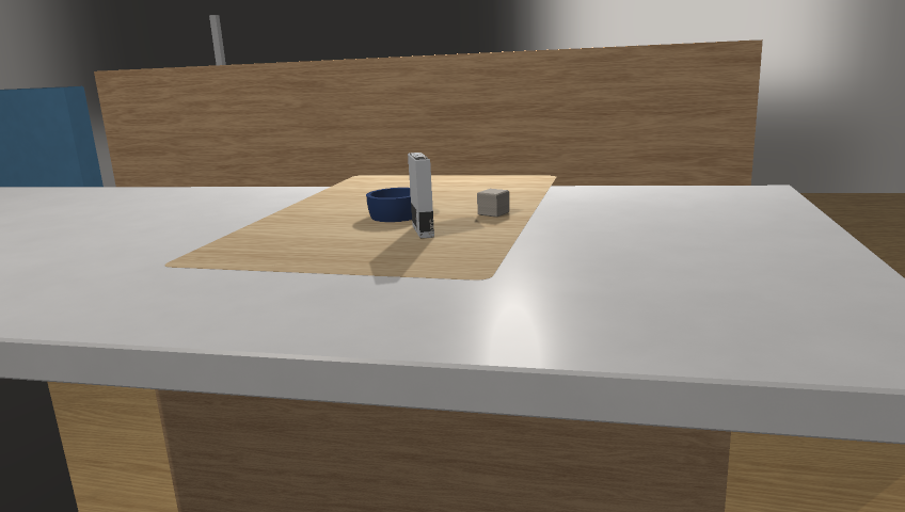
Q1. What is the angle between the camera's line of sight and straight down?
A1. Approximately 73 deg

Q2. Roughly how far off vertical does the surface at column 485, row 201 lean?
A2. Approximately 0 deg

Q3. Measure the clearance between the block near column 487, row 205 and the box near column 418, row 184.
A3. Approximately 2.5 inches

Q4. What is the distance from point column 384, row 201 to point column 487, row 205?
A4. Approximately 4.1 inches

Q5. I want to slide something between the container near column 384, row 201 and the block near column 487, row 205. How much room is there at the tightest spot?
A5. Approximately 2.2 inches

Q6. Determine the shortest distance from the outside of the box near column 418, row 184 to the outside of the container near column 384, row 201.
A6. Approximately 1.0 inches

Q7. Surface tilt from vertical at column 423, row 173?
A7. Approximately 0 deg

